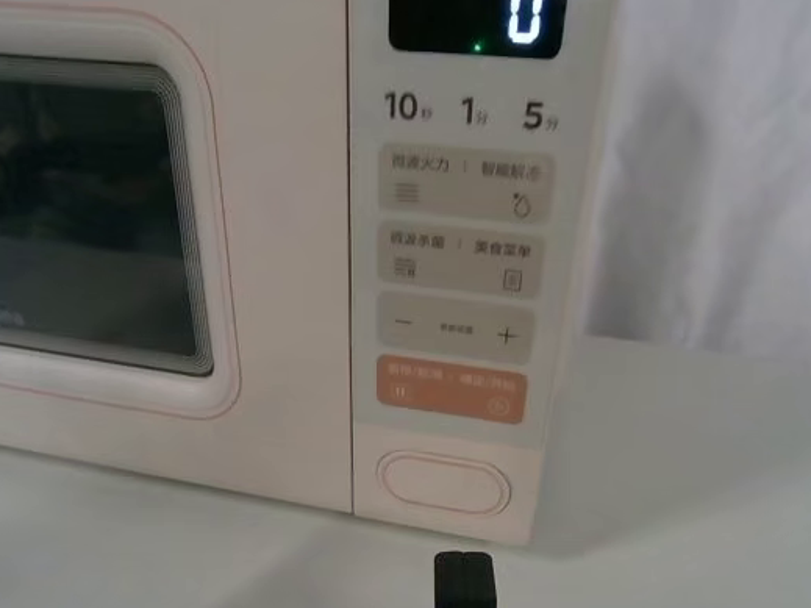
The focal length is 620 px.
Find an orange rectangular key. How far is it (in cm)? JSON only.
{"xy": [452, 391], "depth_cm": 24.1}
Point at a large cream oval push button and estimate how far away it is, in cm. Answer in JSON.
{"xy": [446, 482], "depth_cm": 26.3}
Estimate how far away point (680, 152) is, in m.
0.51
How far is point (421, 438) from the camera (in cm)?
25.5
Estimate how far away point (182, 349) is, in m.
0.27
